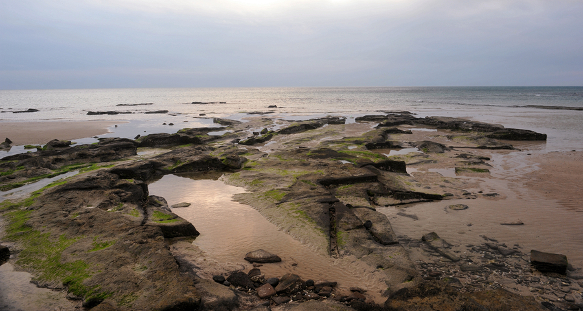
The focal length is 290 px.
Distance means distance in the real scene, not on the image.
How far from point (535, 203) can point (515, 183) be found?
2035 mm

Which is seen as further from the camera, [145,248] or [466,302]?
[145,248]

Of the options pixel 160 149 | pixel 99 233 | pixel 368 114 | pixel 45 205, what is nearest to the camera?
pixel 99 233

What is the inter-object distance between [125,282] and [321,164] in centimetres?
744

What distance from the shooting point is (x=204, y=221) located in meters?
6.90

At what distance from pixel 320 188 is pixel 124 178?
674cm

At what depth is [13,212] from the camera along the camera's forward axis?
6.75 meters

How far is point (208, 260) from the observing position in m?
5.29

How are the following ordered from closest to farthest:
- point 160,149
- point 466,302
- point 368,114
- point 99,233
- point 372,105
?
1. point 466,302
2. point 99,233
3. point 160,149
4. point 368,114
5. point 372,105

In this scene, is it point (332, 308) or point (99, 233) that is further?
point (99, 233)

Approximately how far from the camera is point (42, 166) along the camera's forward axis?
441 inches

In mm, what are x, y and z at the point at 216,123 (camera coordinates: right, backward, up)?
(-7782, -30062, 3335)

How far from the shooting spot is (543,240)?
588 cm

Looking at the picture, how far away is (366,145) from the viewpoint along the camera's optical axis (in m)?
16.4

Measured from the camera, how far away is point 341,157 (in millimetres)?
11633

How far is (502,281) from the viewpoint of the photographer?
15.0 feet

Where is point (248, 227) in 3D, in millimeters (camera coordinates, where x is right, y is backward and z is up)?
(-982, -6586, -1646)

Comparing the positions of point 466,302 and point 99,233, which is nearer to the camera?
point 466,302

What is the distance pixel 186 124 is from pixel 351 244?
2688 cm

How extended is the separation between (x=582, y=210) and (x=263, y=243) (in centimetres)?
810

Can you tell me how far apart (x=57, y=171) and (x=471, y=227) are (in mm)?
13734

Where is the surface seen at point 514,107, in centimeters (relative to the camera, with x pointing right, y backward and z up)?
(3658, -4738, 791)

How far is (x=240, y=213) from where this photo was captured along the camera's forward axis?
738 centimetres
